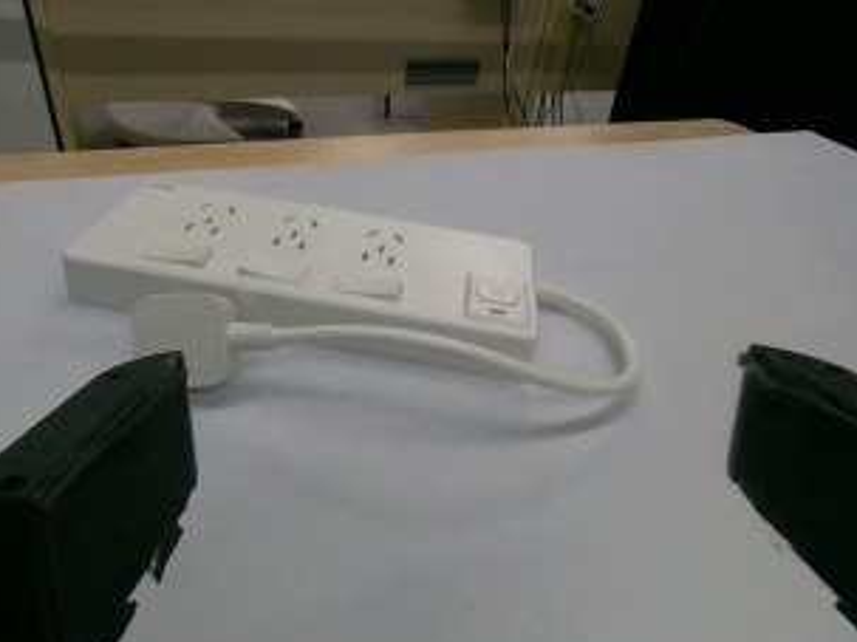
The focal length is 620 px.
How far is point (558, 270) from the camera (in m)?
0.36
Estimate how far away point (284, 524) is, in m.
0.20
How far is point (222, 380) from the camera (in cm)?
23.6
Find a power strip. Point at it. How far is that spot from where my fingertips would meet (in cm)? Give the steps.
Where the fingertips would meet: pixel (448, 380), depth ~ 11.4 cm
Power strip: pixel (309, 264), depth ~ 28.6 cm
Ahead = object depth - fingertip depth = 28.6 - 11.4 = 17.2 cm
Right of the fingertips ~ -5.0 cm
Down from the fingertips ~ -4.3 cm
Distance = sqrt(ahead**2 + right**2 + down**2) = sqrt(17.2**2 + (-5.0)**2 + (-4.3)**2) = 18.4 cm
